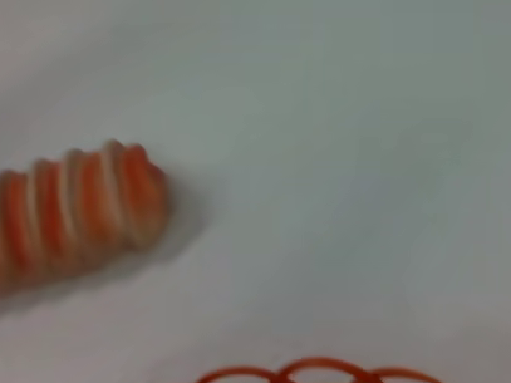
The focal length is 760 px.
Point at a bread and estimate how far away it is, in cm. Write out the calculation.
Position in the image: (29, 221)
Endpoints: (21, 172), (50, 283)
Span in pixels = sqrt((50 - 21)^2 + (283 - 172)^2) = 115 px
Actual span: about 5.7 cm
Distance = focal length * actual span / span in pixels = 760 * 5.7 / 115 = 37.7 cm
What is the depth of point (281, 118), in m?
0.434
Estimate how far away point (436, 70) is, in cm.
42.9
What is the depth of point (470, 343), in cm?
32.3
